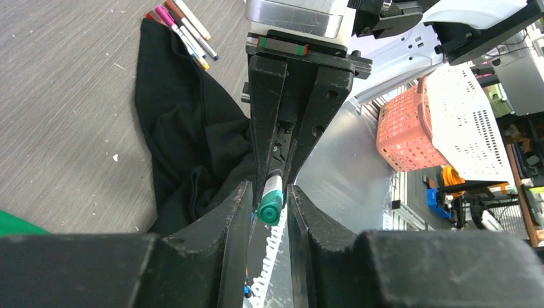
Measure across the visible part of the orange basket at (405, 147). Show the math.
Actual size ≈ 25.1 cm
Edges: (396, 96), (415, 169)
Apparent size = √((415 - 396)² + (169 - 96)²) = 75 px
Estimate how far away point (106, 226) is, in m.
0.364
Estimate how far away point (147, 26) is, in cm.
48.4
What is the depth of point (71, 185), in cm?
35.3
